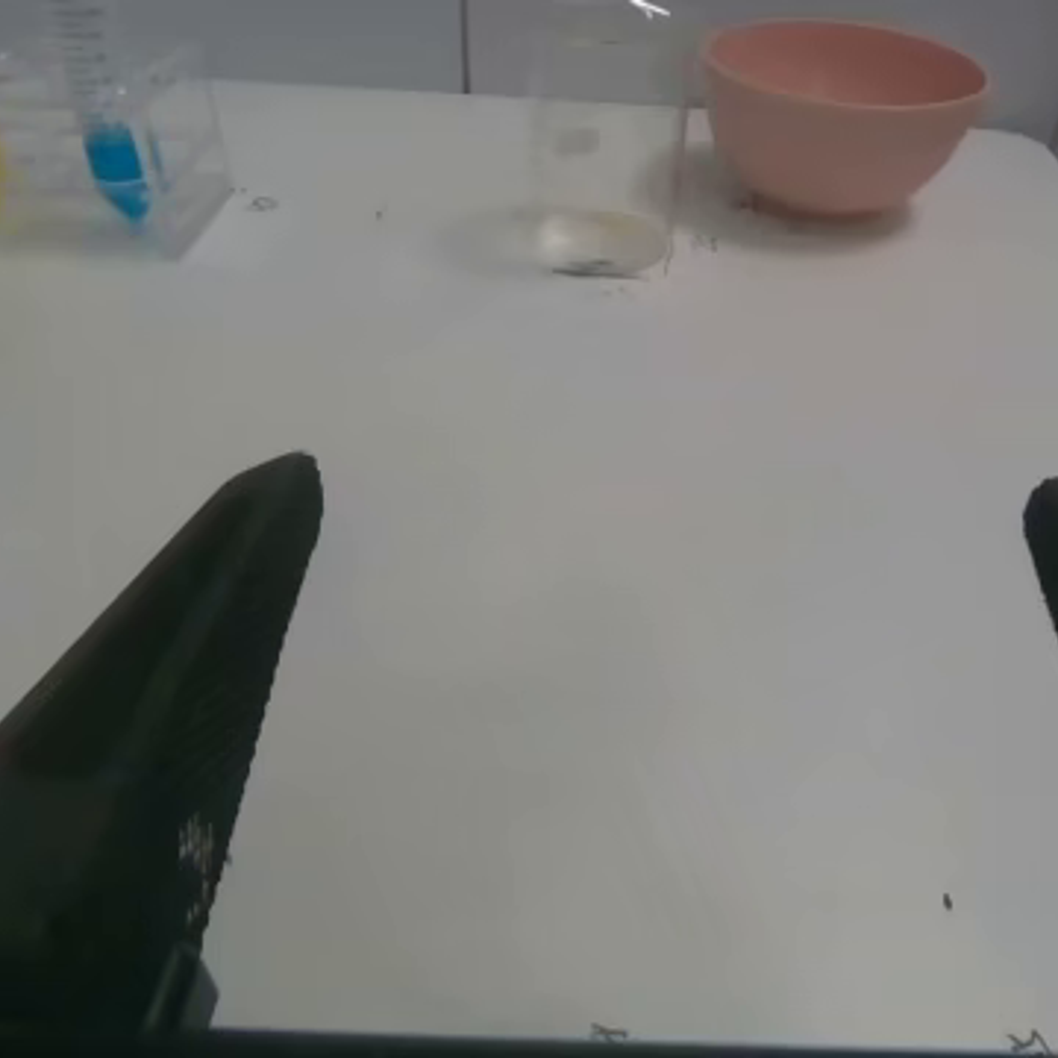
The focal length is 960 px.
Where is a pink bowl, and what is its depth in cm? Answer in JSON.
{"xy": [871, 74], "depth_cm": 54.5}
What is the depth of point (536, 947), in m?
0.216
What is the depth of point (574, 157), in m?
0.455
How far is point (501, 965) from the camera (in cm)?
21.2
